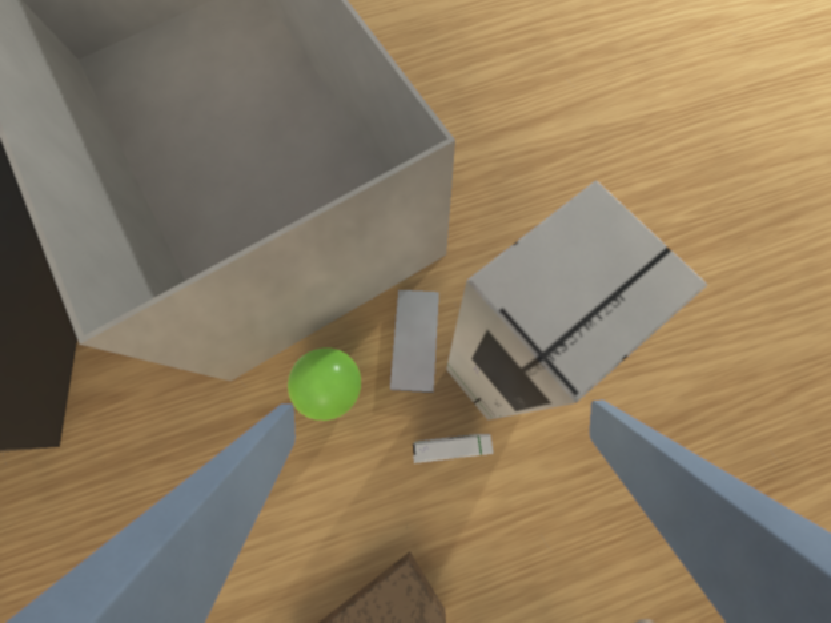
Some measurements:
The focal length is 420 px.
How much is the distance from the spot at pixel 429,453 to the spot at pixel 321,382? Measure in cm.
About 7.2 centimetres.

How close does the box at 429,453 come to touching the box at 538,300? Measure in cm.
About 1.0 centimetres.

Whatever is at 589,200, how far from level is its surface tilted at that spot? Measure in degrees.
About 0 degrees.

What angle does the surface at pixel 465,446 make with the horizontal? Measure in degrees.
About 1 degree.

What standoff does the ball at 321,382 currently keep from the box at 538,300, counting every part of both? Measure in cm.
About 5.5 centimetres.

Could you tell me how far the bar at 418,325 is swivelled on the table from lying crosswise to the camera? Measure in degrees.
About 86 degrees.

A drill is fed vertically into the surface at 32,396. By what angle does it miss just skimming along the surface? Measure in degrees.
About 0 degrees.

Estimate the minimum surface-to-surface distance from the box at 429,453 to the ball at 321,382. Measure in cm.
About 4.4 centimetres.

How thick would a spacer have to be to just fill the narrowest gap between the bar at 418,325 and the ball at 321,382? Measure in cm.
About 1.9 centimetres.

